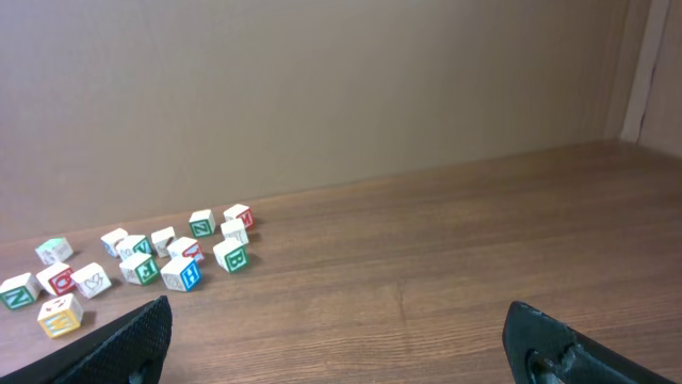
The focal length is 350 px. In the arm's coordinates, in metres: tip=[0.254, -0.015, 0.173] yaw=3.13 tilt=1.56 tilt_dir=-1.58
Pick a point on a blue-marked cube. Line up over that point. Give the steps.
Blue-marked cube: pixel (181, 272)
Where the gripper would land: below the image
Offset right in the image ≈ -0.215 m
Offset up in the image ≈ 0.260 m
Image right, in the arm's axes = (cos(yaw), sin(yaw)) = (cos(3.13), sin(3.13)) = (-1.000, 0.012)
Image up, in the arm's axes = (-sin(yaw), cos(yaw)) = (-0.012, -1.000)
Move = offset right · image right + offset up · image up = -0.215 · (-1.000, 0.012) + 0.260 · (-0.012, -1.000) = (0.212, -0.263) m
Target = tip + move = (0.254, -0.015) + (0.212, -0.263) = (0.466, -0.278) m
Distance to move = √(0.212² + (-0.263)²) = 0.338 m
Lined up before the move (within 0.02 m)? 0.338 ≥ 0.02, so no
